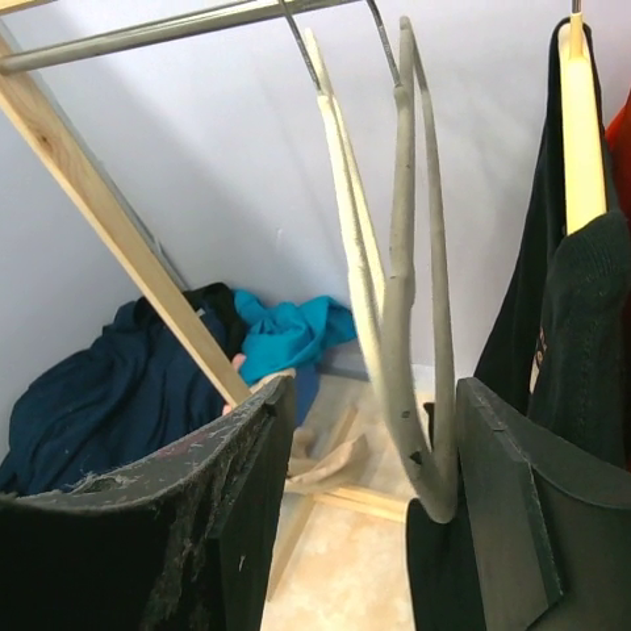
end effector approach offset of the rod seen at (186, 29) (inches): 7.4
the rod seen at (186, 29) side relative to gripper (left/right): left
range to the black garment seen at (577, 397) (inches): 5.5
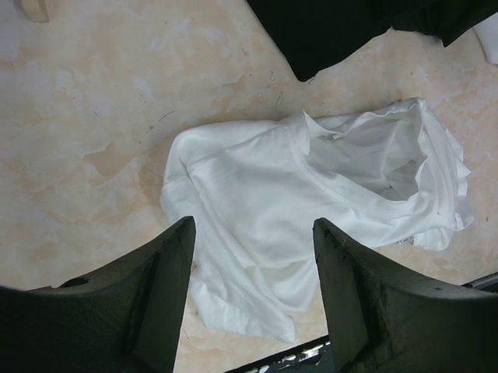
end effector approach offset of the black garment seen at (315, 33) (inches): 10.5
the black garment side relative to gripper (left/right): right
